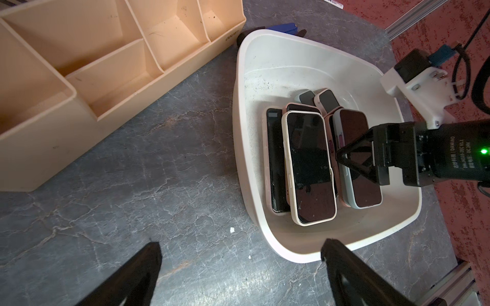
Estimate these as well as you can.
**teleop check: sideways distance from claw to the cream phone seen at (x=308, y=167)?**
right 9.4 cm

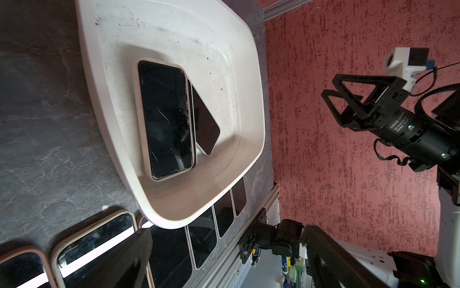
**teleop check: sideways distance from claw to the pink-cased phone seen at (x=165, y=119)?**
left 9.0 cm

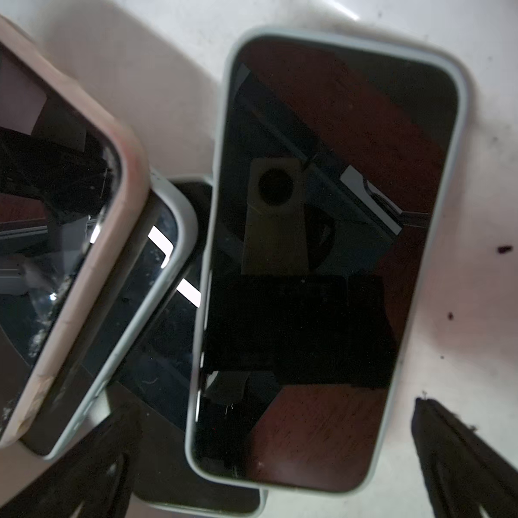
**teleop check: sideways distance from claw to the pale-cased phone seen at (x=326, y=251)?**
right 1.7 cm

